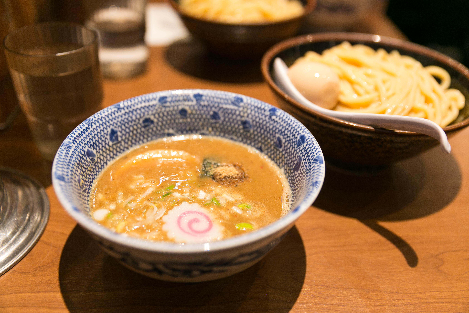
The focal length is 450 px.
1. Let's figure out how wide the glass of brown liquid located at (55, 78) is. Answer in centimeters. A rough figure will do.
6cm, roughly.
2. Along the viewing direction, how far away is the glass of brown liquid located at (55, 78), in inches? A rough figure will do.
12in.
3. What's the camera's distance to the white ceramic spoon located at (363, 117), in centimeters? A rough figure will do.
Somewhere near 30cm.
